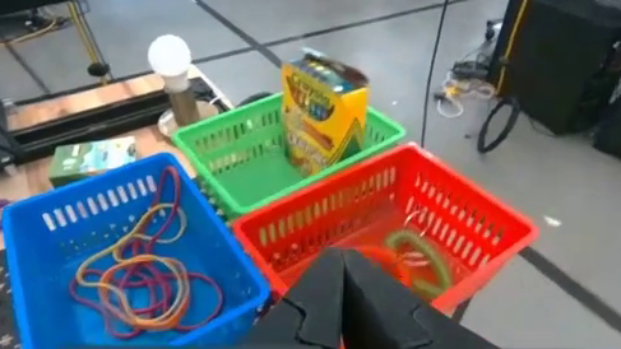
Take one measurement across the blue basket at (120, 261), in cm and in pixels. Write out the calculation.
Real size ≈ 12.3 cm
Edges: (9, 273), (238, 242)
Size in the image = √((238 - 9)² + (273 - 242)²) = 231 px
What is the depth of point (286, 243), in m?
0.28
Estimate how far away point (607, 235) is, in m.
1.61
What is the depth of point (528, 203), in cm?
175.3
